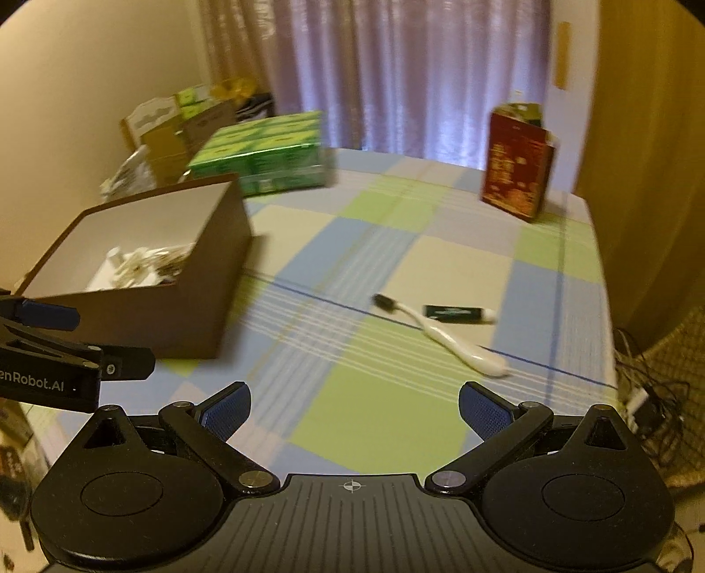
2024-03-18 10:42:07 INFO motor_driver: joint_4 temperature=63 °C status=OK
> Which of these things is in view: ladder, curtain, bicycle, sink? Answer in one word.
Curtain
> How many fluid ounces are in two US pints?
32 US fluid ounces
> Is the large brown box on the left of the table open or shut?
Open at the top
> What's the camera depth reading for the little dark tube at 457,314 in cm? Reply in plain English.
Approximately 35.8 centimetres.
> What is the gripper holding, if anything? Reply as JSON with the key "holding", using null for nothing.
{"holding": null}
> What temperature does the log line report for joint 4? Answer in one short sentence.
The log reports 63 °C for joint 4.
